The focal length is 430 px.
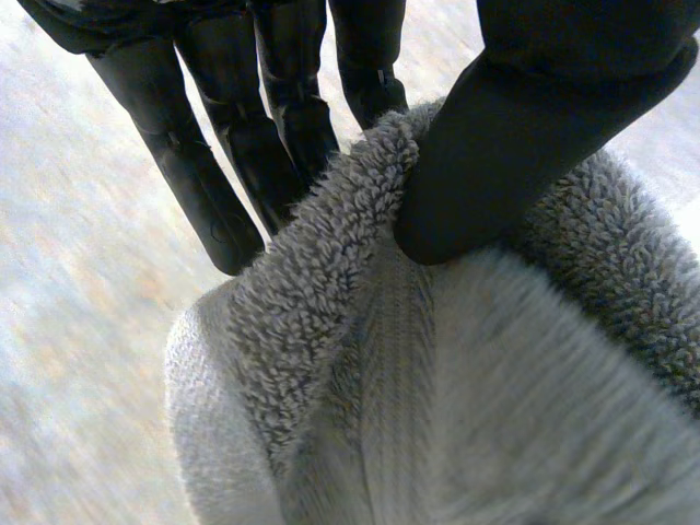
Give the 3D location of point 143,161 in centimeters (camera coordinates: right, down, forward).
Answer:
(-27.2, -13.8, 56.1)

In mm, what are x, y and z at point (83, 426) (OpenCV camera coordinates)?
(-328, 196, 521)

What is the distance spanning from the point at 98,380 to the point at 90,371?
0.015 metres

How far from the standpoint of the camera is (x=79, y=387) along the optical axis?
524mm

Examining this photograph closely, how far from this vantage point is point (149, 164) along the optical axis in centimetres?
56.2

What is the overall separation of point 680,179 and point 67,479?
1027 mm

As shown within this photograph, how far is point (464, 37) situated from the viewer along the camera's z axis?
67.5cm

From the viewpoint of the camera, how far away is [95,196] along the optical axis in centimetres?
54.5

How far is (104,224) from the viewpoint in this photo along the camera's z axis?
1.787 feet

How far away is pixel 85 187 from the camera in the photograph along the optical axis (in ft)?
1.784

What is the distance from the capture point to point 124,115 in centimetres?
56.1

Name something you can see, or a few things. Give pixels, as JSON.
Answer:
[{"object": "towel", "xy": [461, 393]}]

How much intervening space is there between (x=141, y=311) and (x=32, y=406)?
0.539ft

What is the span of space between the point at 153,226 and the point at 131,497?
1.111 ft

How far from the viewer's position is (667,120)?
2.441 ft
